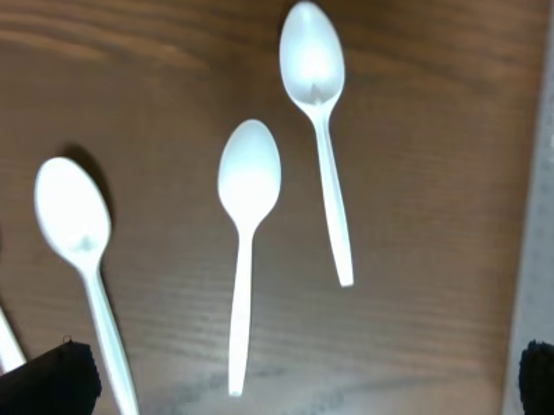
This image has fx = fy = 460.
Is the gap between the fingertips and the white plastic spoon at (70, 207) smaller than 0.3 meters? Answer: Yes
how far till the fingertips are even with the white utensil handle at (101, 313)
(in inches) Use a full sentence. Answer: Projected onto the approach axis, the distance from the fingertips to the white utensil handle at (101, 313) comes to 5.8 inches.
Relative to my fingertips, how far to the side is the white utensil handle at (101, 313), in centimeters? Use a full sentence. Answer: To line the gripper up with the white utensil handle at (101, 313), it needs to move 12.2 centimeters left.
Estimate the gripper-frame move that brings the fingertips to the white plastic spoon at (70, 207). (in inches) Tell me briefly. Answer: Move 5.3 inches left, 1.7 inches down and 6.6 inches forward.
